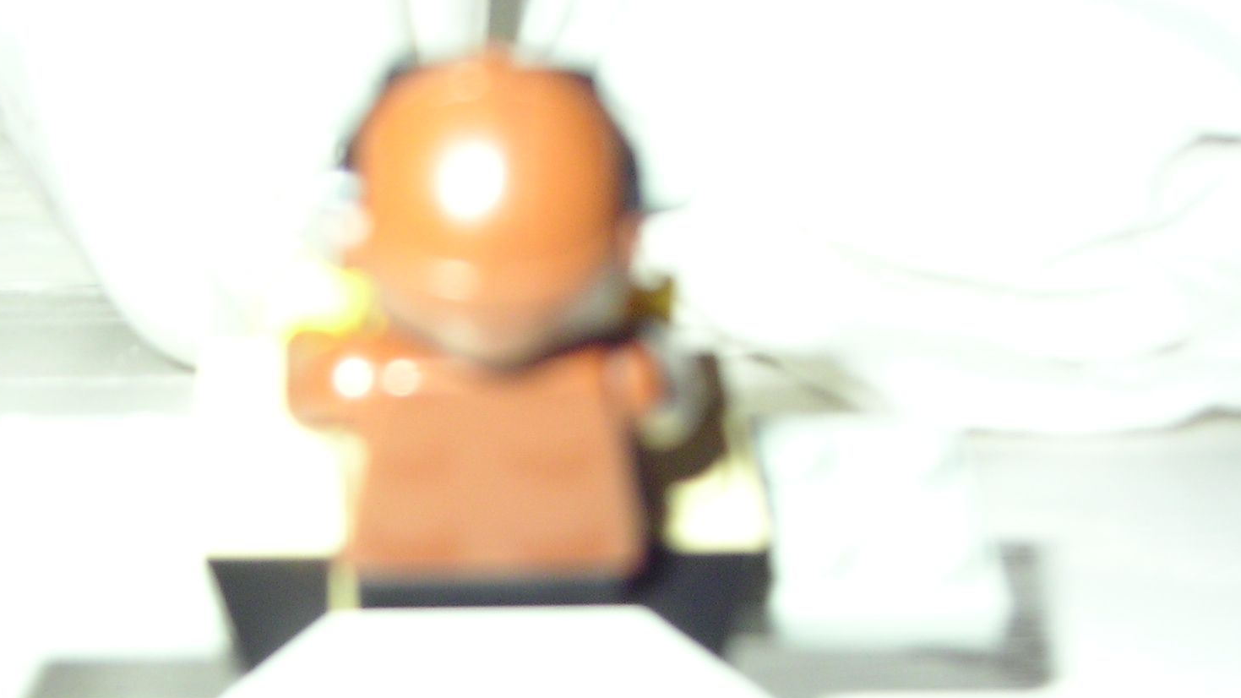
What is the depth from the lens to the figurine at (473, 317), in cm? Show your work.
Opposite edges: (480, 54), (483, 584)
True span parallel to the image plane ≈ 2.8 cm
Span in pixels = √((483 - 480)² + (584 - 54)²) = 530 px
Focal length ≈ 1800 px
Depth = focal length · true span / span in pixels = 1800 · 2.8 / 530 = 9.5 cm
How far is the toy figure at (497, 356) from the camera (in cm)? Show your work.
Opposite edges: (476, 53), (473, 585)
True span parallel to the image plane ≈ 2.8 cm
Span in pixels = √((476 - 473)² + (585 - 53)²) = 532 px
Depth = focal length · true span / span in pixels = 1800 · 2.8 / 532 = 9.5 cm
